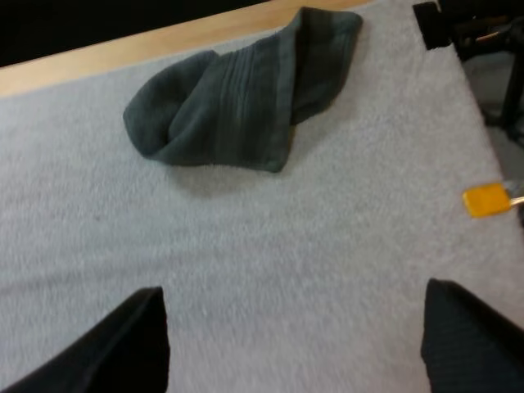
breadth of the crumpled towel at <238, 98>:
5.4 inches
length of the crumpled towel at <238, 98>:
9.7 inches
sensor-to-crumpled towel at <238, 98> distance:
19.7 inches
